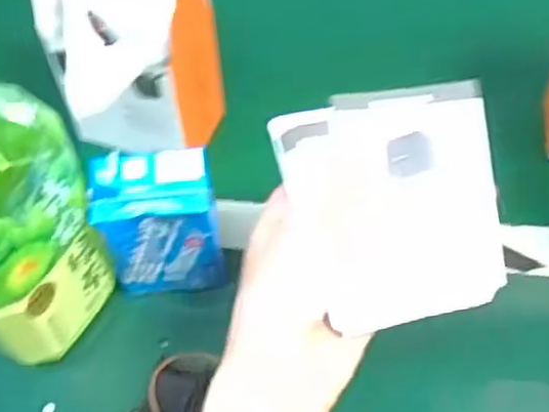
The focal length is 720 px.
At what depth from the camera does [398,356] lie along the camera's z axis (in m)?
0.432

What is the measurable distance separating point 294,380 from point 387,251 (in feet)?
0.248

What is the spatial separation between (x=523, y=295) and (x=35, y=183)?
300 mm

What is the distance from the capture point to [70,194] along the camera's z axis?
1.201 ft

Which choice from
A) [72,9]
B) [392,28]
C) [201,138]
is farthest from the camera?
[392,28]

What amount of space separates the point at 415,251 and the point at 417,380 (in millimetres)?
111

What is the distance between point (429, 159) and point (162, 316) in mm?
202

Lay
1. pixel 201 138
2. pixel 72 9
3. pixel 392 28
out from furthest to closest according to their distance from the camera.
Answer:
pixel 392 28, pixel 201 138, pixel 72 9

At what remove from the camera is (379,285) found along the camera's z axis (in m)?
0.345

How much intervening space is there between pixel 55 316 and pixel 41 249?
0.193ft

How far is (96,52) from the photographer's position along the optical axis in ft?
1.449

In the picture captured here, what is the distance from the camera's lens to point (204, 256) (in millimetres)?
424

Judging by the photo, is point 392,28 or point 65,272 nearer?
point 65,272

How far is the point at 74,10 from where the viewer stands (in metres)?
0.433

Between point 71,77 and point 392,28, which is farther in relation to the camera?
point 392,28

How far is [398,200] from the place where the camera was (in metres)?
0.355

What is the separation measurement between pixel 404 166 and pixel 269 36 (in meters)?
0.319

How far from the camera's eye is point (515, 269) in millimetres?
474

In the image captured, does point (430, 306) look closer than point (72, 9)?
Yes

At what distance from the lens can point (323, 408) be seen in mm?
328

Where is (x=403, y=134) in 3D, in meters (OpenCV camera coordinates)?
(0.062, -0.035, 0.362)

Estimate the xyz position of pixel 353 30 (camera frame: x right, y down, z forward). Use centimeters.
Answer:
(6.9, -15.6, 64.1)

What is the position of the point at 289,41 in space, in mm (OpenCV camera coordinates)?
(13, -147, 643)
